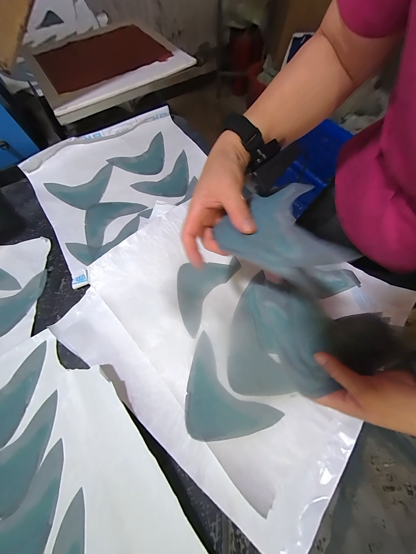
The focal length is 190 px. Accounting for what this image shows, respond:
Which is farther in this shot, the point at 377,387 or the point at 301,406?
the point at 301,406

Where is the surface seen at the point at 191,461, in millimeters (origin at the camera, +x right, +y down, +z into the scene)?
(-24, 269, 277)

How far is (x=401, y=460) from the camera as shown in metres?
0.27

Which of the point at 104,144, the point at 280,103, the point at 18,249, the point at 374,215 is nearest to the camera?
the point at 280,103

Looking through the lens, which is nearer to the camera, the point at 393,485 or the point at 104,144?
the point at 393,485

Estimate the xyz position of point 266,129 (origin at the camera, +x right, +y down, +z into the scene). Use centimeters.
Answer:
(7.7, -19.3, 24.8)

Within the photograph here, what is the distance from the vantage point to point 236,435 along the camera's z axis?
0.29m

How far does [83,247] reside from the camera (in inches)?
17.06

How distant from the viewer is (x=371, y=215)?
12.59 inches

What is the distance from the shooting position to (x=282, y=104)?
24.0cm

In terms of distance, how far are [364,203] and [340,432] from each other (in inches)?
14.21

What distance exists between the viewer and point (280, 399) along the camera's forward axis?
1.007 ft

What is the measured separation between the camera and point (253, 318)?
35.5 centimetres

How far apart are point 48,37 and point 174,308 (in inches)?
51.53

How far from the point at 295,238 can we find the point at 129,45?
0.94 meters

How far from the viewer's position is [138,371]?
32.7 cm

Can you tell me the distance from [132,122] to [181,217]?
1.124 ft

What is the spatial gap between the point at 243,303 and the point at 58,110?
60.8 cm

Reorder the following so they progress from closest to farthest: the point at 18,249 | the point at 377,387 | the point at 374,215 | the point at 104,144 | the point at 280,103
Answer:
the point at 377,387, the point at 280,103, the point at 374,215, the point at 18,249, the point at 104,144

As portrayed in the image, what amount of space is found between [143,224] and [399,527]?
25.34 inches

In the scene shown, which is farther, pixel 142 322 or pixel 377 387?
pixel 142 322

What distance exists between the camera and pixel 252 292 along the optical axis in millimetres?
373

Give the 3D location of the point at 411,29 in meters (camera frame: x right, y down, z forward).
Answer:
(0.170, -0.206, 0.158)
